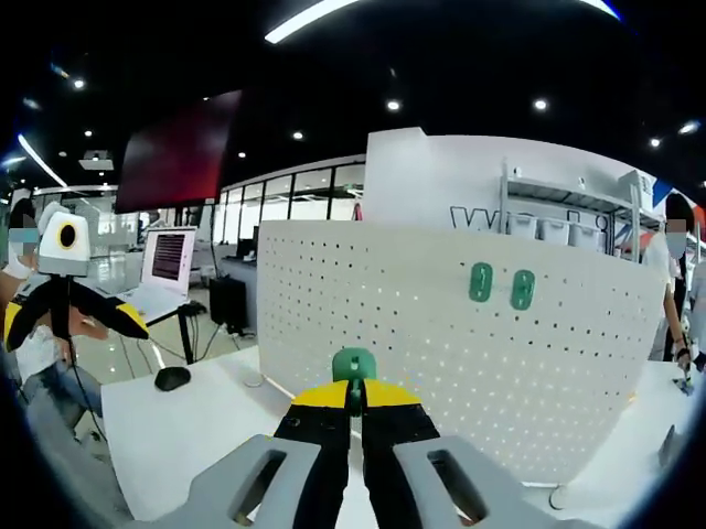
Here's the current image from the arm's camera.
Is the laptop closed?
No, it's open.
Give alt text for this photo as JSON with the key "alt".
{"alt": "A gripper with yellow-banded fingers holds a small green part in front of a white perforated board in an office-like room."}
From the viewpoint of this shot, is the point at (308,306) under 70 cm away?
Yep.
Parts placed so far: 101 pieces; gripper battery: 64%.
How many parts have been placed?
101 pieces
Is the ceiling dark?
Yes, it's black.
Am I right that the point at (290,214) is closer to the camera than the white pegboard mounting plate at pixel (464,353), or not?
Nope.
